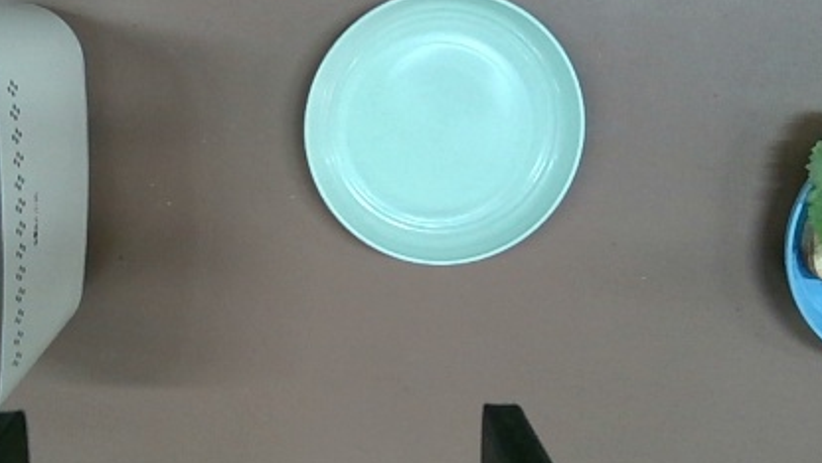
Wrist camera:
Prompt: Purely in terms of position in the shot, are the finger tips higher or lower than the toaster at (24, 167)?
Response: lower

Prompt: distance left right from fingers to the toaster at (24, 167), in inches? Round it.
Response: left 6 inches

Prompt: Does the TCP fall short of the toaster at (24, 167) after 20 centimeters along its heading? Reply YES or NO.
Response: YES

